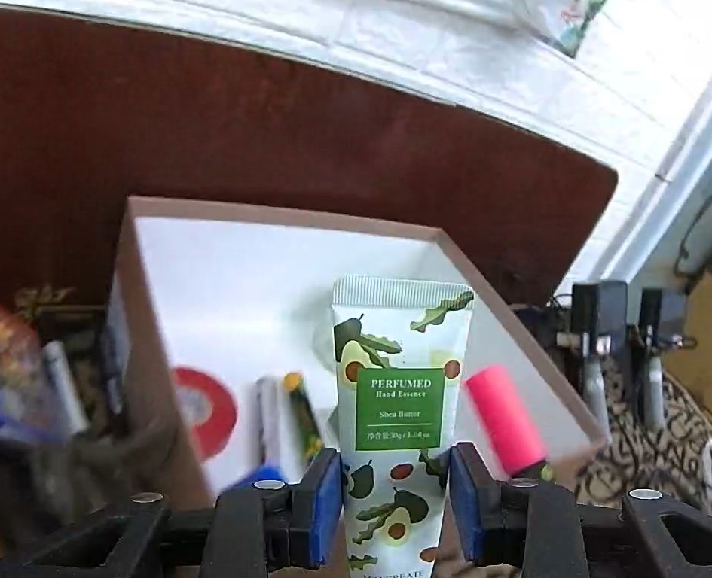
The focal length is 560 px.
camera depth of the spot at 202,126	38.4cm
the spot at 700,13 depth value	64.4cm
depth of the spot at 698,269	130.3cm
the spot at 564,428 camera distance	41.3cm
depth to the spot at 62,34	28.9cm
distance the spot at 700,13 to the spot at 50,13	81.6cm
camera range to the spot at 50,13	27.7cm
